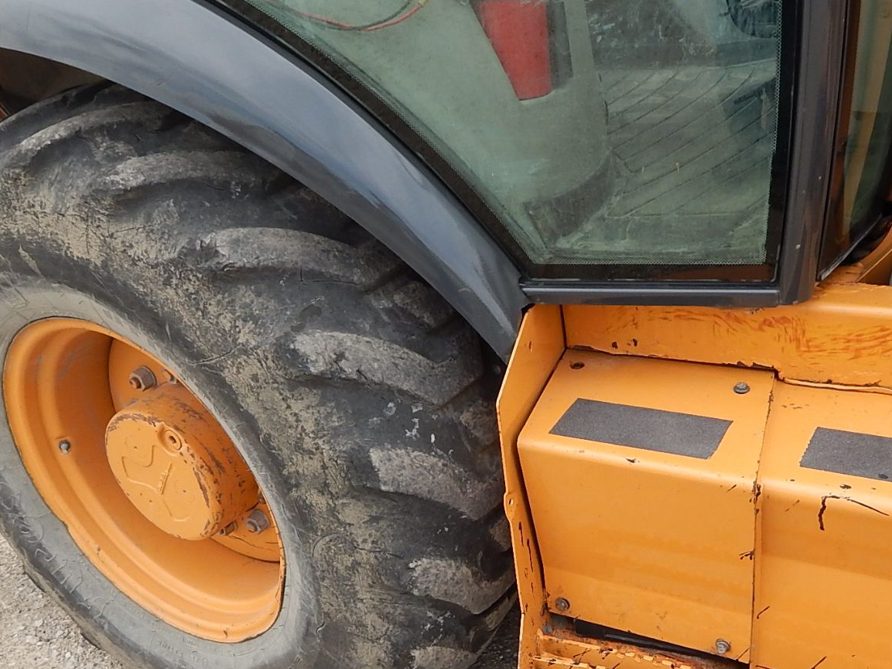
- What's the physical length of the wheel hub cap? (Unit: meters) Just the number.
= 0.29
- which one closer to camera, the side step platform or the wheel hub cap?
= side step platform
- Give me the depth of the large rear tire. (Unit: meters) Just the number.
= 1.77
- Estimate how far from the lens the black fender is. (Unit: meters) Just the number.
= 1.67
